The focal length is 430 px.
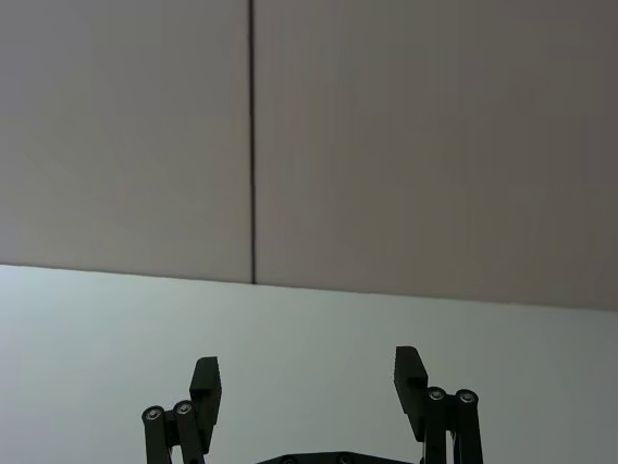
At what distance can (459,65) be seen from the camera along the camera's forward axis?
1.137 feet

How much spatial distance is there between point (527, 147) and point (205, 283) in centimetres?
33.7

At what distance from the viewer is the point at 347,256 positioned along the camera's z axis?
0.437m

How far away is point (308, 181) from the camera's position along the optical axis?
1.321ft

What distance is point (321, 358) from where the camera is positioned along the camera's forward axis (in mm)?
380

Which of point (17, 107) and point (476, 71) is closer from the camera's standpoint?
point (476, 71)

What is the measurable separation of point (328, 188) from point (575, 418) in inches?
10.91

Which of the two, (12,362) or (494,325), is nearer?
(12,362)

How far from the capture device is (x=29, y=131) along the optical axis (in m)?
0.397

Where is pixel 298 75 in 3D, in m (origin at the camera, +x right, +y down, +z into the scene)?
(-0.009, -0.131, 0.359)

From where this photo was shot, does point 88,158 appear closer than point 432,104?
No

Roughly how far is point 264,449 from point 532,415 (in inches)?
8.37

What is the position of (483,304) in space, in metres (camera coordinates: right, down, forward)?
(0.181, 0.075, 0.448)

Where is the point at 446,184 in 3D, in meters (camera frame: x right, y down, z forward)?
(0.125, -0.043, 0.394)

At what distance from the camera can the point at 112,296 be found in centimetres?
43.4

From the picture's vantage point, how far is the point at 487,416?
1.106 feet

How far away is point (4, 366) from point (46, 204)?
16.6 centimetres

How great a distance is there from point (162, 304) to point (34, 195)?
0.569ft

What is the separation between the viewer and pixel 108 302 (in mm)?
426

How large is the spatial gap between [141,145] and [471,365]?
361 mm

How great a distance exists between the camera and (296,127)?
380 mm
